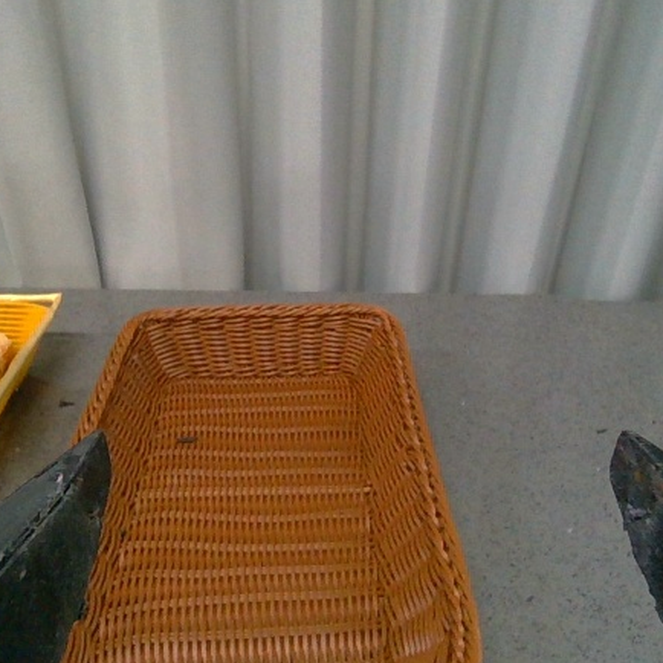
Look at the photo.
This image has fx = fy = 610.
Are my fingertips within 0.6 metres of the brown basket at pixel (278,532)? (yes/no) yes
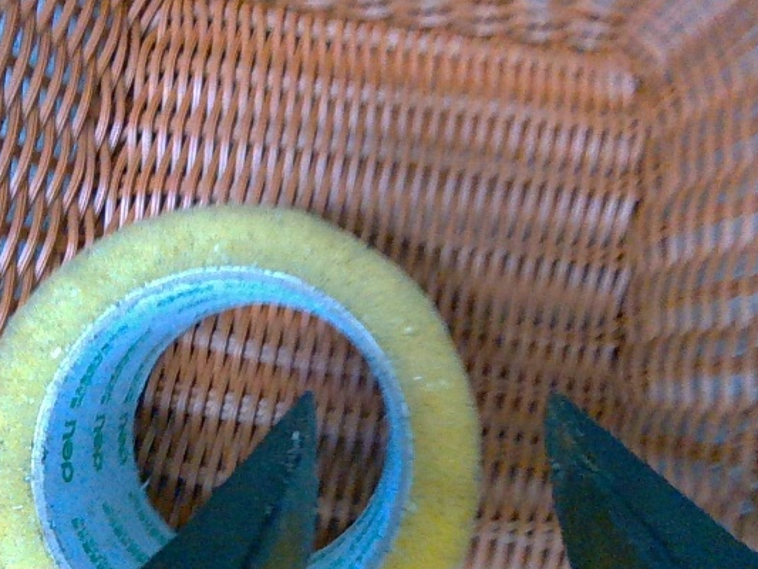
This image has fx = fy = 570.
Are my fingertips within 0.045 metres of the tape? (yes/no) no
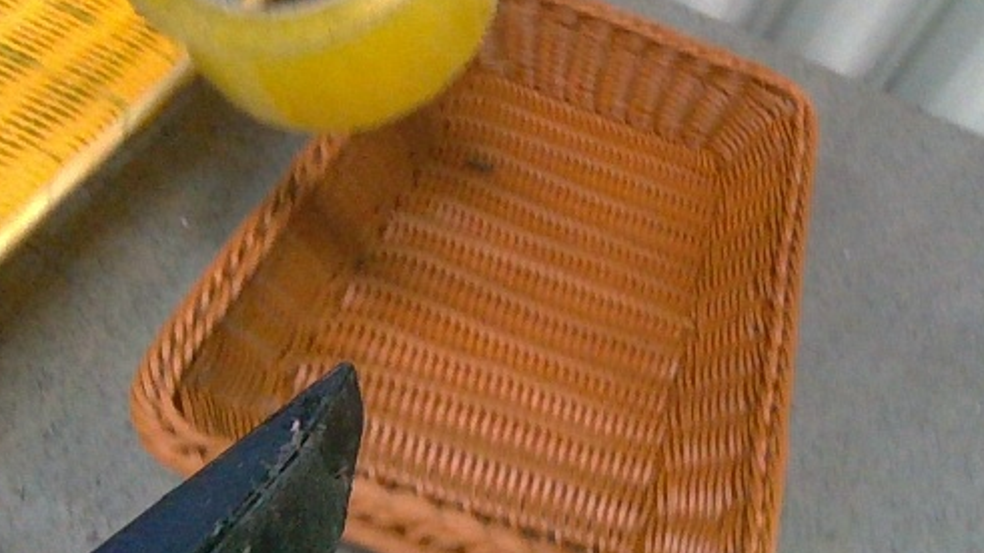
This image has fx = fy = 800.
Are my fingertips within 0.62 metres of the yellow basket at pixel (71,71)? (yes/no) yes
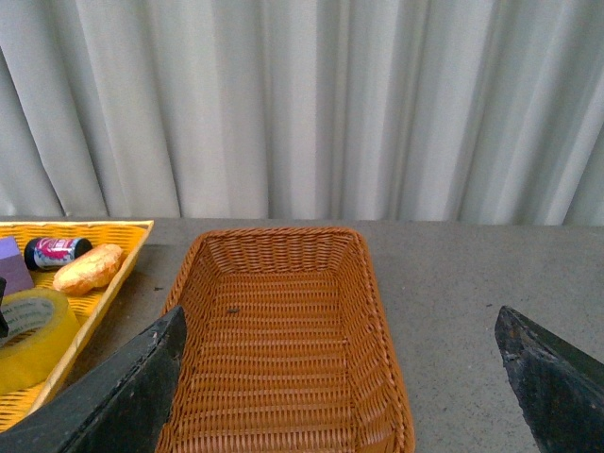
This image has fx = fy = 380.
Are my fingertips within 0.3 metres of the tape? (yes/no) no
